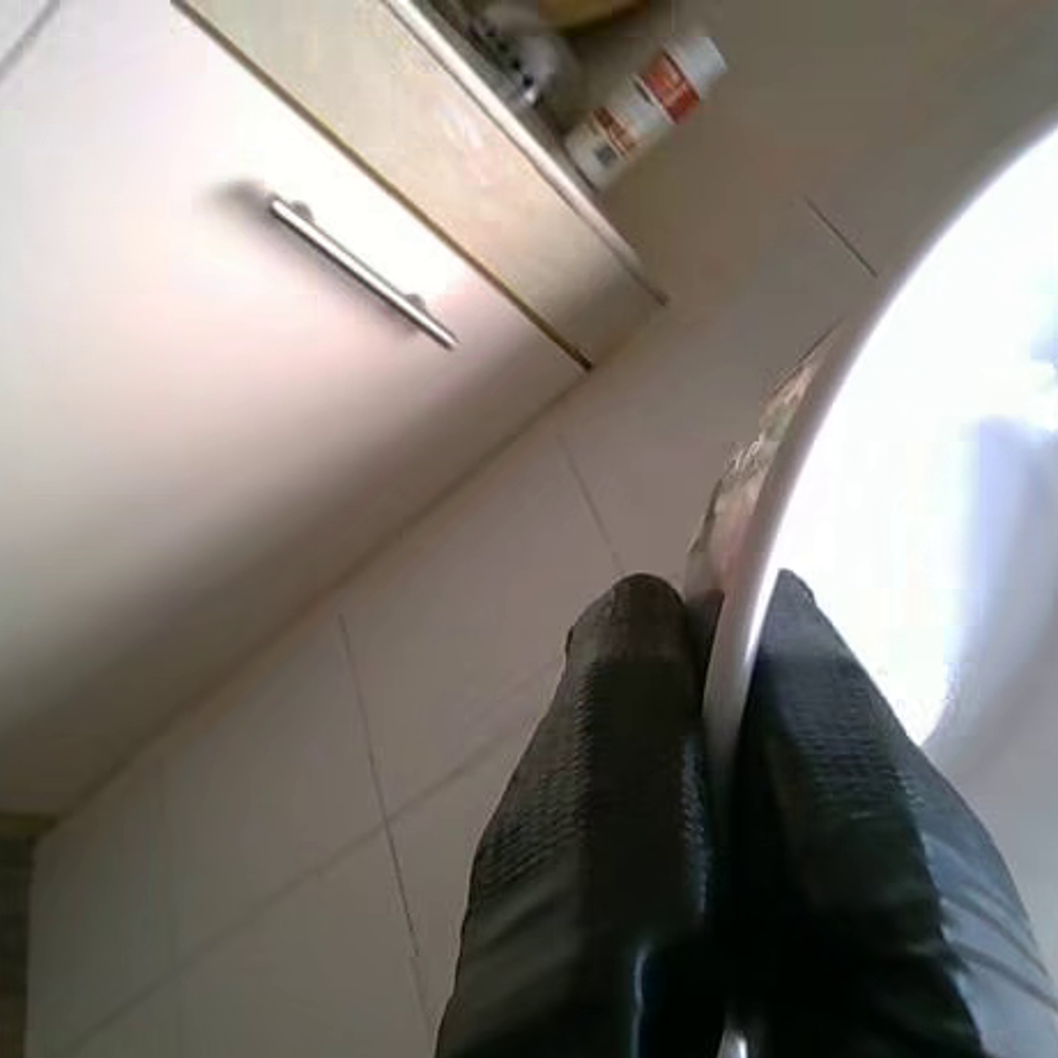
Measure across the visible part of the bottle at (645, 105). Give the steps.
Actual size ≈ 5.0 cm
Endpoints: (625, 81), (667, 130)
Apparent size = √((667 - 625)² + (130 - 81)²) = 65 px
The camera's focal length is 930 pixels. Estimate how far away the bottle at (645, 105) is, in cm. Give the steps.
Distance = focal length × actual size / apparent size = 930 × 5.0 / 65 = 71.5 cm
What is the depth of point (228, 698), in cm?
85.9
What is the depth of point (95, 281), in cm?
53.1
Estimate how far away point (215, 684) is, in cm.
87.7
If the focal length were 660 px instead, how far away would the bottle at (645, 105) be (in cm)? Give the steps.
Distance = focal length × actual size / apparent size = 660 × 5.0 / 65 = 50.8 cm
